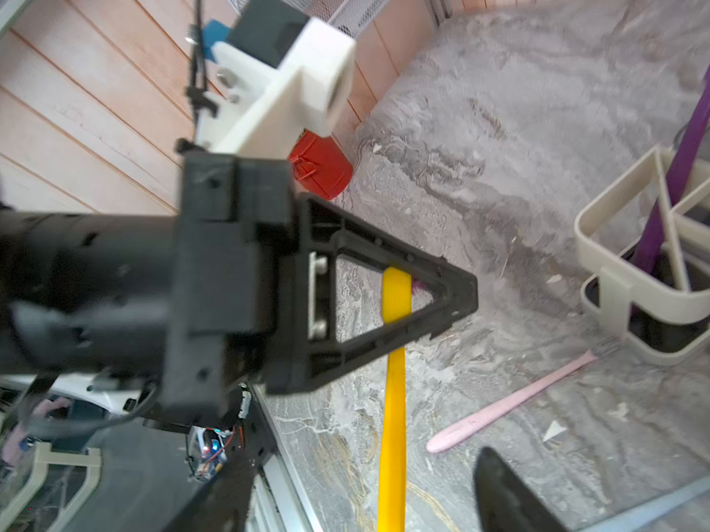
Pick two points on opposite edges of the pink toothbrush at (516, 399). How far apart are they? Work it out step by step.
Real size ~ 18.9 cm
Edges: (427, 450), (619, 342)
Size in the image = sqrt((619 - 427)**2 + (450 - 342)**2) = 220 px
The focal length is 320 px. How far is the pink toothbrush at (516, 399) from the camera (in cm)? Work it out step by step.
Depth = focal length * real size / size in the image = 320 * 18.9 / 220 = 27.5 cm
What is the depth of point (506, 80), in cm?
48.1
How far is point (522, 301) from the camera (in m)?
0.328
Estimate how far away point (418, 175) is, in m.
0.498
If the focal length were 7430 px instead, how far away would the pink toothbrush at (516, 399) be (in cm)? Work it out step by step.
Depth = focal length * real size / size in the image = 7430 * 18.9 / 220 = 638.3 cm
